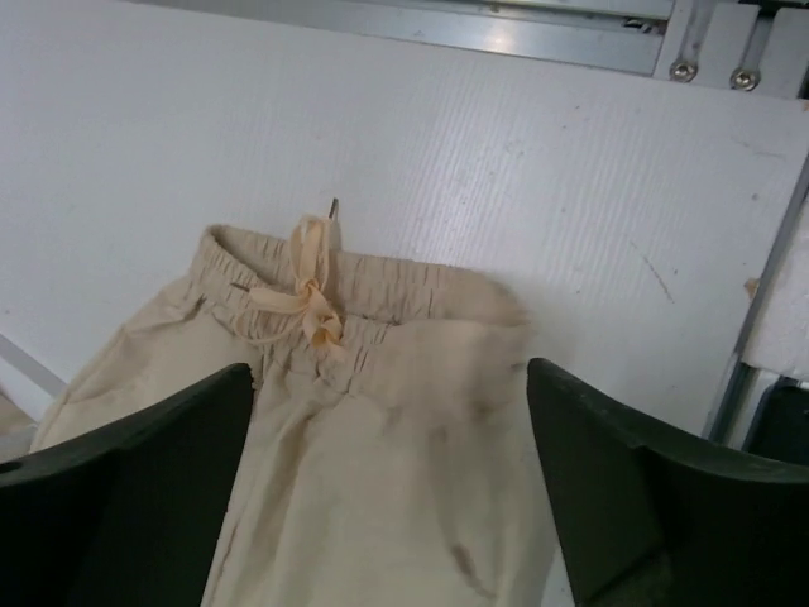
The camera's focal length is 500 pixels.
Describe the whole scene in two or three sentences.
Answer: A beige garment with a gathered elastic waistband and a tied drawstring lies on a flat white surface. Two dark gripper fingers reach in from the bottom left and bottom right, on either side of the garment. Metal framing with bolts runs along the top edge, and more hardware is visible at the right.
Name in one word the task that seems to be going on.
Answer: Folding
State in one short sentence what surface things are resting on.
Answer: They are resting on a flat white tabletop with some scuff marks.
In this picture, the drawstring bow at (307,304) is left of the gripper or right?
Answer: Left
